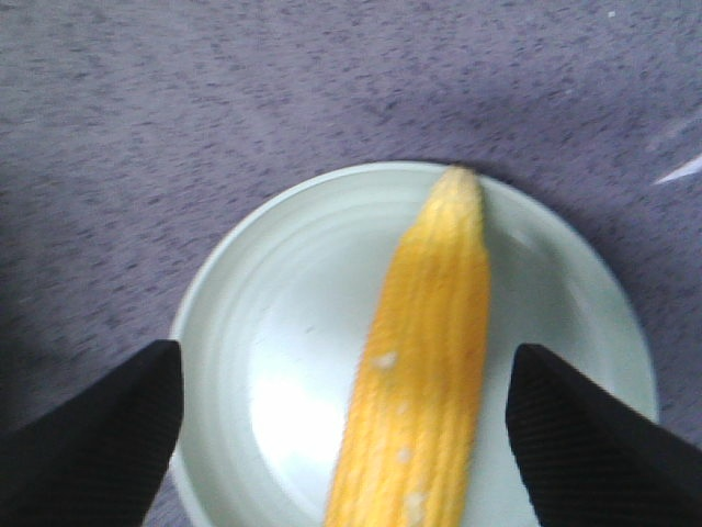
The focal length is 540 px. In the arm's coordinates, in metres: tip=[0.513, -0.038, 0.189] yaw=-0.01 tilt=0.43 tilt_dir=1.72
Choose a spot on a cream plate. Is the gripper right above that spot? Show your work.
Cream plate: pixel (274, 317)
Spot straight below the gripper: (363, 336)
Gap right in the picture ≈ -0.041 m
Gap up in the picture ≈ 0.005 m
Picture right, in the arm's axes = (cos(yaw), sin(yaw)) = (cos(-0.01), sin(-0.01)) = (1.000, -0.010)
Picture up, in the arm's axes = (-sin(yaw), cos(yaw)) = (0.010, 1.000)
Move = gap right * picture right + gap up * picture up = -0.041 * (1.000, -0.010) + 0.005 * (0.010, 1.000) = (-0.041, 0.005) m
Target = tip + move = (0.513, -0.038) + (-0.041, 0.005) = (0.472, -0.033) m
Distance to move = sqrt((-0.041)^2 + 0.005^2) = 0.041 m
Lined up (within 0.02 m)? 0.041 >= 0.02, so no
